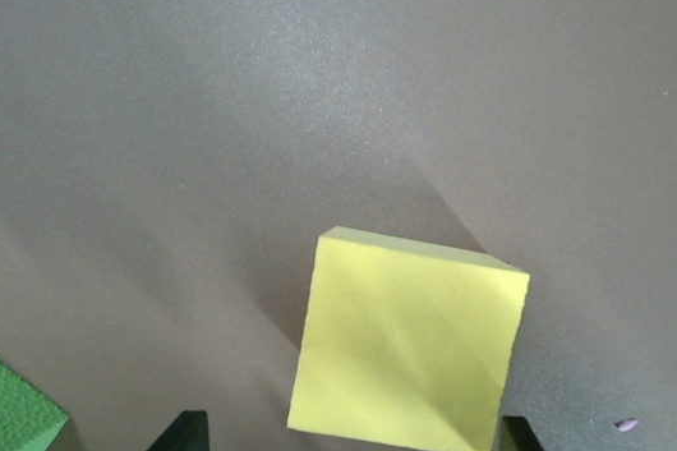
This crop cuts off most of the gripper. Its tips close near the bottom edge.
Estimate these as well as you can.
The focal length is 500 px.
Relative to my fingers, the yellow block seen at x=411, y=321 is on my right.
